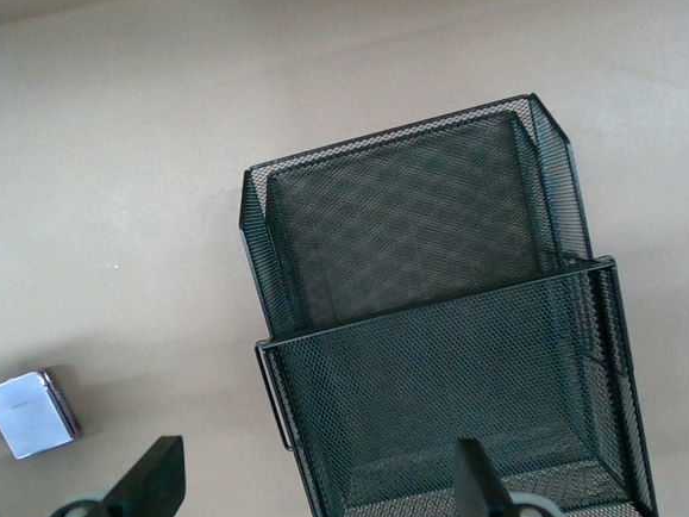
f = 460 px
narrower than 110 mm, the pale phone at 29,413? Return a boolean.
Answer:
true
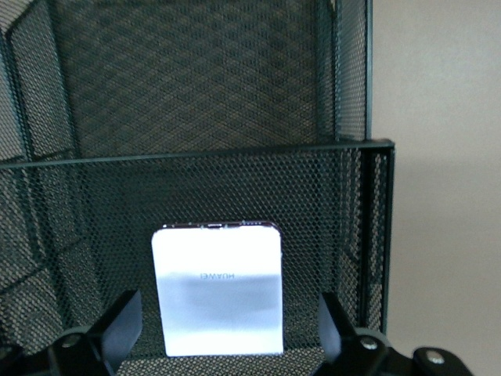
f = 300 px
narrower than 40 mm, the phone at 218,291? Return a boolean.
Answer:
false
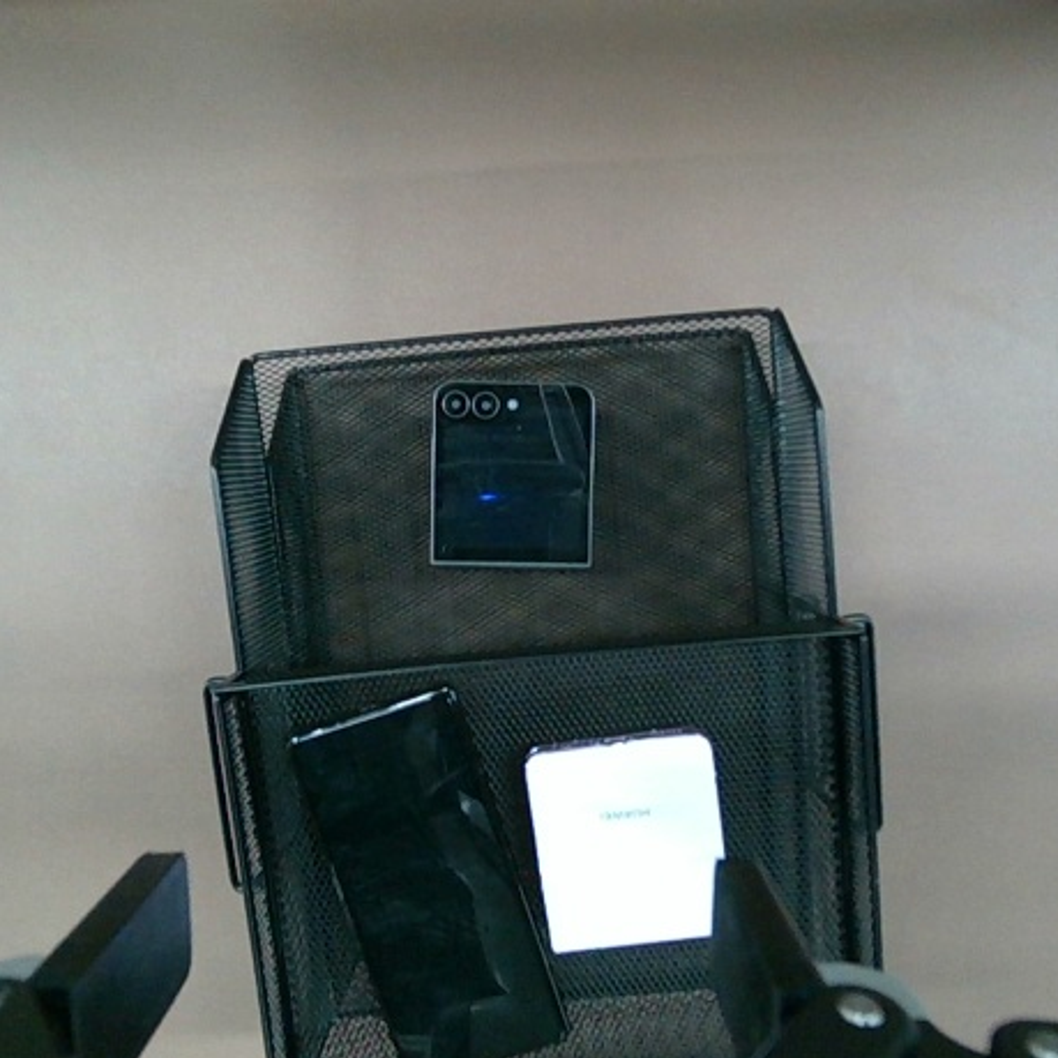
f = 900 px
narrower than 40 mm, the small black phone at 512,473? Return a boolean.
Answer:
false
